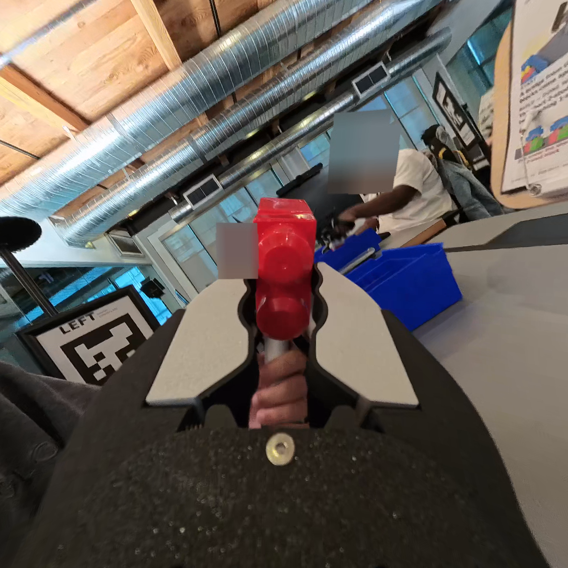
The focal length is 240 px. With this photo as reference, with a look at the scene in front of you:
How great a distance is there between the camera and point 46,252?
284.8 cm

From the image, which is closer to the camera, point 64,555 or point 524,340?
point 64,555

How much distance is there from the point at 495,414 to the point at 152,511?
0.284 meters

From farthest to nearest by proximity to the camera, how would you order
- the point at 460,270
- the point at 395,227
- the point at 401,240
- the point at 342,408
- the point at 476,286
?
the point at 395,227 → the point at 401,240 → the point at 460,270 → the point at 476,286 → the point at 342,408

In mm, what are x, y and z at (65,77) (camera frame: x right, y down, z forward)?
(-2009, -1897, 2194)

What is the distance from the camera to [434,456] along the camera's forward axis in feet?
0.170

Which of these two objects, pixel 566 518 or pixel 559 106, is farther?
pixel 559 106

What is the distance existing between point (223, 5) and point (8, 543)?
152.42 inches

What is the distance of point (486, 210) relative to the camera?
3.719ft

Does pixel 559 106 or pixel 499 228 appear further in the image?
pixel 499 228

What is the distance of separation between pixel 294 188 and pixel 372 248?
3473mm

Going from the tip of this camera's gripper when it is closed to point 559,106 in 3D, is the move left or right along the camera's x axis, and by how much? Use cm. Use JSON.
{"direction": "right", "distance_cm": 27.9}

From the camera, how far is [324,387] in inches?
2.78

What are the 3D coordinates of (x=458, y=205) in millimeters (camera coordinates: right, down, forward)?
(905, -409, 1237)

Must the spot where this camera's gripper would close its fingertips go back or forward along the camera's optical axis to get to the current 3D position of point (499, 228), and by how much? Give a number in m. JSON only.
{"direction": "forward", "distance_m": 0.413}

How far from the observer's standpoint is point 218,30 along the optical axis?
2.615 metres

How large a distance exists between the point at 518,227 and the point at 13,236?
85.80 inches

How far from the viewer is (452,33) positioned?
14.476ft

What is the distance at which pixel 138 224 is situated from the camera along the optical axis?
4609 millimetres

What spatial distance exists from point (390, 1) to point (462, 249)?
438.4 cm

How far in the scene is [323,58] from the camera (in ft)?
10.043

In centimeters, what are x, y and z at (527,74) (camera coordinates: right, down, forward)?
(27.5, -23.7, 26.9)

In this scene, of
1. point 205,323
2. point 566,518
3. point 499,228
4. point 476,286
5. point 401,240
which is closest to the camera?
point 205,323

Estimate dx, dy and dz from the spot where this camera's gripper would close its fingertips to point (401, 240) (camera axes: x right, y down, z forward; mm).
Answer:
(443, -153, 757)

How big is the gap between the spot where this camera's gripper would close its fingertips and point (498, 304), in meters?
0.361

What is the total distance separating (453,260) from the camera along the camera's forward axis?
1.795ft

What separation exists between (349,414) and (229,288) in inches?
2.68
